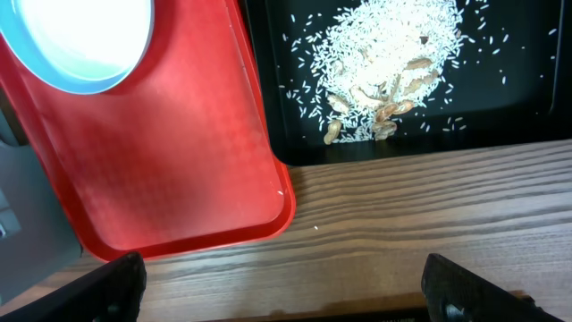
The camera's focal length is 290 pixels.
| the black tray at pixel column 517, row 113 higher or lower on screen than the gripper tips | higher |
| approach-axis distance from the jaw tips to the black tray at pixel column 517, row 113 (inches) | 7.4 |
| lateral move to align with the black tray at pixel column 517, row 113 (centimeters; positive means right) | 21.4 |
